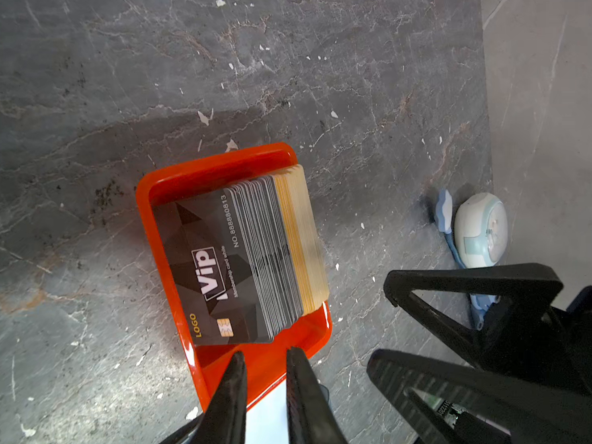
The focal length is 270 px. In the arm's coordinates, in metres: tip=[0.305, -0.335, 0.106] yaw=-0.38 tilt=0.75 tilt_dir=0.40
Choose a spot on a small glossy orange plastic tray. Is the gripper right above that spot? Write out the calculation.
Small glossy orange plastic tray: at (188, 179)
Spot straight below the gripper: (191, 310)
Error right in the picture ≈ -0.010 m
Error up in the picture ≈ 0.071 m
Picture right, in the arm's axes = (cos(yaw), sin(yaw)) = (cos(-0.38), sin(-0.38)) = (0.929, -0.371)
Picture up, in the arm's axes = (-sin(yaw), cos(yaw)) = (0.371, 0.929)
Move = error right × picture right + error up × picture up = -0.010 × (0.929, -0.371) + 0.071 × (0.371, 0.929) = (0.017, 0.070) m
New position = tip + move = (0.305, -0.335) + (0.017, 0.070) = (0.322, -0.265) m
Length of the move = √(0.017² + 0.070²) = 0.072 m
Lined up (within 0.02 m)? 0.072 ≥ 0.02, so no
